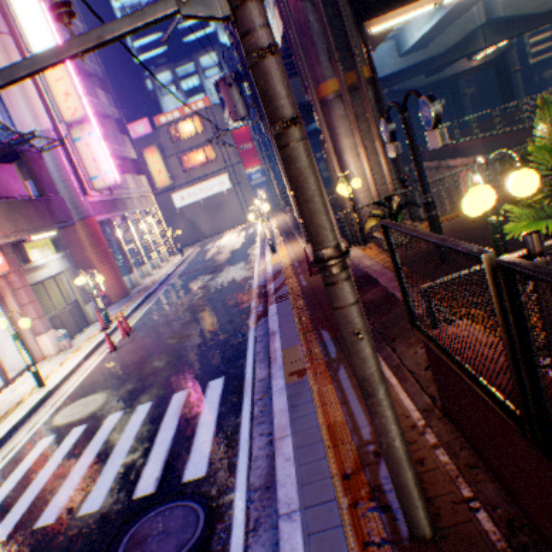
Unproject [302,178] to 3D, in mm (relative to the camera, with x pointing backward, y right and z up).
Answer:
(-2971, 165, 618)

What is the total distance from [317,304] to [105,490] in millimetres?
6060

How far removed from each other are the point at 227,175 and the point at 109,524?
4380 centimetres

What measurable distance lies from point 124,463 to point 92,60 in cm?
3484

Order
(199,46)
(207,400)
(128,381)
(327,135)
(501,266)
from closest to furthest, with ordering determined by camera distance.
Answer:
(501,266)
(207,400)
(128,381)
(327,135)
(199,46)

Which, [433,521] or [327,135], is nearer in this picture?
[433,521]

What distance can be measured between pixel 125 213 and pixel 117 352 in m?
17.1

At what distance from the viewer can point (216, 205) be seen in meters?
47.7

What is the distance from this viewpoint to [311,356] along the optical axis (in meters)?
7.80

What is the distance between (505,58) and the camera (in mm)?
59857

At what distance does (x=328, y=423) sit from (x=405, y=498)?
85.2 inches

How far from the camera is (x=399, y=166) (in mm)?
15487

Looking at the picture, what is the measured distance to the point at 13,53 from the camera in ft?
70.8

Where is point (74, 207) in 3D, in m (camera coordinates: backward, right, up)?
(-22.69, -10.18, 3.36)

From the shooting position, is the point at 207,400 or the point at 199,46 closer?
the point at 207,400

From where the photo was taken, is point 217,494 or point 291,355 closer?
point 217,494

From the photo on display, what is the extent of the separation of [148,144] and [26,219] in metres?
33.4

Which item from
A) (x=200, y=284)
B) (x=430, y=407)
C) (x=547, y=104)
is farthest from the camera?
(x=200, y=284)

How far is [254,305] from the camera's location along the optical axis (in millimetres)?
13491

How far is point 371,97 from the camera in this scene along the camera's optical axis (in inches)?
563

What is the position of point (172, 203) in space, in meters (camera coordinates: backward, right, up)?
(-47.57, -10.93, 7.40)

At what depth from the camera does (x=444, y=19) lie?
26.9 metres

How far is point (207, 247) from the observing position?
123 ft
